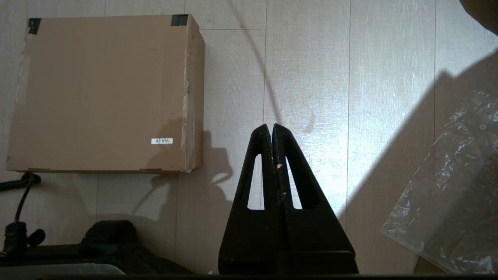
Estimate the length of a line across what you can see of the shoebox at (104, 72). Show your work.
True span: about 30.7 cm
Endpoints: (104, 173), (105, 17)
Span in pixels = sqrt((105 - 104)^2 + (173 - 17)^2) = 156 px
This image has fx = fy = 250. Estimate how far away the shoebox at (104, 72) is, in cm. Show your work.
Depth = focal length * true span / span in pixels = 250 * 30.7 / 156 = 49.2 cm
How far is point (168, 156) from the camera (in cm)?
45.7
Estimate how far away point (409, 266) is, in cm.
59.5
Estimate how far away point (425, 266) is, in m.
0.59
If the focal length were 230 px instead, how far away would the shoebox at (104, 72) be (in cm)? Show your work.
Depth = focal length * true span / span in pixels = 230 * 30.7 / 156 = 45.3 cm
